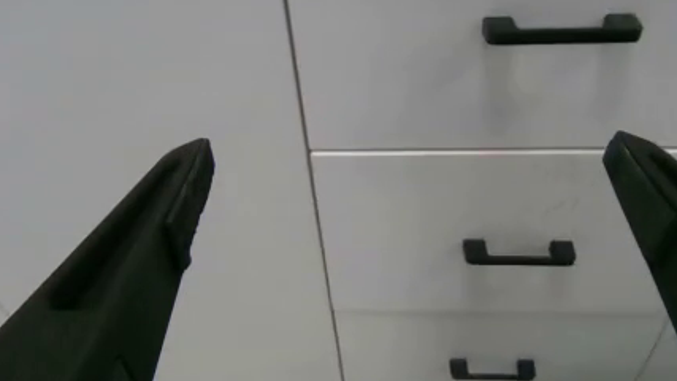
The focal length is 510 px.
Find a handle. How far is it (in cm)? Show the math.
Location: (622, 26)
Opposite edges: (482, 31), (642, 27)
Size in the image = sqrt((642 - 482)^2 + (31 - 27)^2) = 160 px
True size ≈ 10.8 cm
Distance from the camera = focal length * true size / size in the image = 510 * 10.8 / 160 = 34.4 cm
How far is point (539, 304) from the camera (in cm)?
55.2
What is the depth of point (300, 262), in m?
0.523
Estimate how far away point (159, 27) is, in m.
0.369
